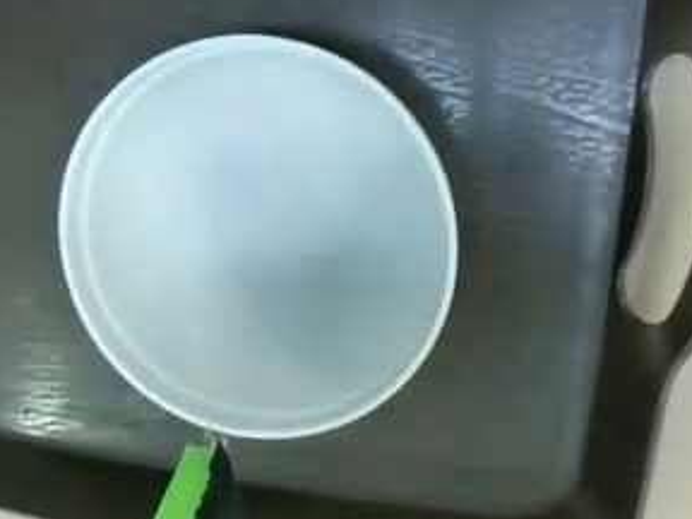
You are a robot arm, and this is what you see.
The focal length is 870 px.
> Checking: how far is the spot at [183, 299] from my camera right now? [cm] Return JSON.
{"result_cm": 27.4}
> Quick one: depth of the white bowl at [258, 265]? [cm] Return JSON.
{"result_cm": 28.2}
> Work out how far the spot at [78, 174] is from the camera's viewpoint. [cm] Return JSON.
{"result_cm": 24.5}
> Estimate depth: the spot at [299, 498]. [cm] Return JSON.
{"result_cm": 31.5}
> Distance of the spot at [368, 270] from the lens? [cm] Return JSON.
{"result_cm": 26.5}
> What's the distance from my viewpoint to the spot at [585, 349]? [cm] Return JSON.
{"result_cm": 28.3}
